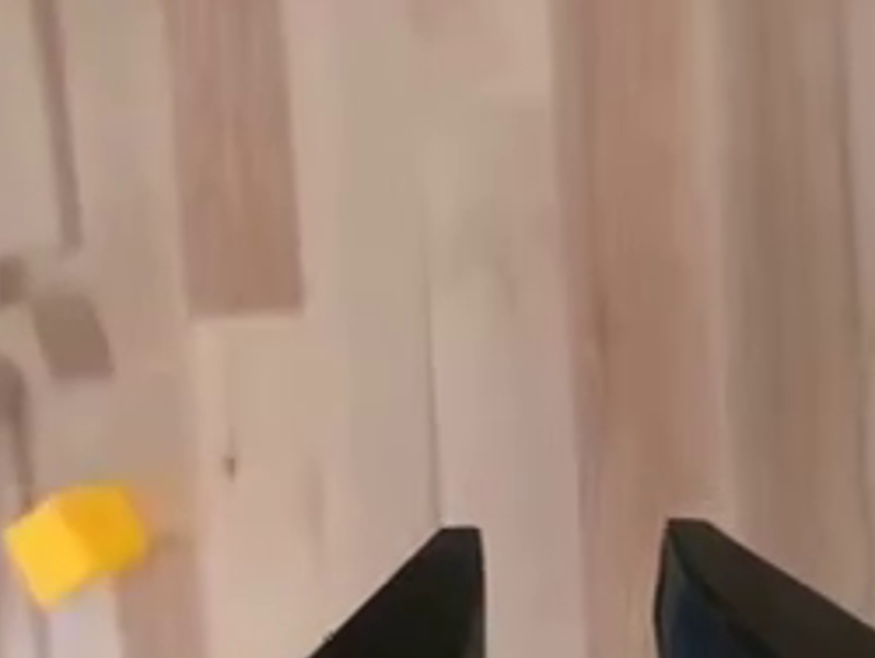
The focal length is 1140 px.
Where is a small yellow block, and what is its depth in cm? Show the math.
Pixel: (75, 544)
Edge pixels: (19, 568), (135, 510)
Size in pixels = sqrt((135 - 19)^2 + (568 - 510)^2) = 130 px
Real size: about 4.2 cm
Distance from the camera = focal length * real size / size in pixels = 1140 * 4.2 / 130 = 36.8 cm
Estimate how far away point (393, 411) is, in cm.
34.4
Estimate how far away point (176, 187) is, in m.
0.370
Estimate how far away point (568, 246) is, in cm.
31.4
